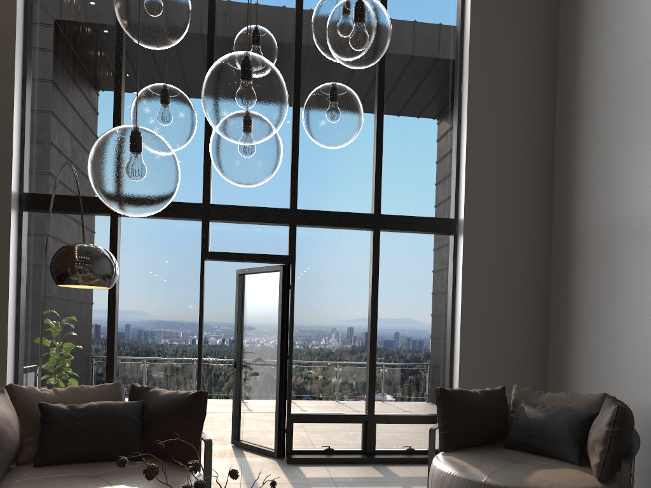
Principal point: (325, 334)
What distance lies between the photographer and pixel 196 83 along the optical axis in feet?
18.1

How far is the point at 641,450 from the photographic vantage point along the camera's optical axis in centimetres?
437

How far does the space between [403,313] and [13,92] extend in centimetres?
421

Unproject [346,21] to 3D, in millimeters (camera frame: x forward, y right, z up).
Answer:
(1506, 56, 847)

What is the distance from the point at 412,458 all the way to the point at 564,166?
3.29 metres

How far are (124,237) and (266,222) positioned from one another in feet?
4.57

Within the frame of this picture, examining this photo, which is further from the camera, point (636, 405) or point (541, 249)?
point (541, 249)

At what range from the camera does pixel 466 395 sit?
4483 millimetres

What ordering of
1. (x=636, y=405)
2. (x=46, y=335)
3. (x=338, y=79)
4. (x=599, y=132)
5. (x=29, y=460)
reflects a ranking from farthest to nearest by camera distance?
(x=338, y=79) → (x=46, y=335) → (x=599, y=132) → (x=636, y=405) → (x=29, y=460)

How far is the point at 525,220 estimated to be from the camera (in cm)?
572

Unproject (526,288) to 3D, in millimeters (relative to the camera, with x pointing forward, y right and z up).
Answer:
(5726, 2064, 471)

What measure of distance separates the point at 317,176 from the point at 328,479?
3.00 m

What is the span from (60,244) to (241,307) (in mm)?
1910

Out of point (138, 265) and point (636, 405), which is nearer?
point (636, 405)

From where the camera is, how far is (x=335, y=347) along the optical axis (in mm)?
5731

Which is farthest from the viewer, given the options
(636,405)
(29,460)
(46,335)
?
(46,335)

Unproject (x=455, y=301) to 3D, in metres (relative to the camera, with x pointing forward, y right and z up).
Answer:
(5.78, 1.35, 0.34)

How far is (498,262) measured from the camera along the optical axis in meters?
5.68

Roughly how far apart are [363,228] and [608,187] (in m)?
2.24

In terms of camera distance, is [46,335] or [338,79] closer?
[46,335]

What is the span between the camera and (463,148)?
5698mm

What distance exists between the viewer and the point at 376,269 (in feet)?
18.6

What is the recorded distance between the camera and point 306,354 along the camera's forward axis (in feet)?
18.7
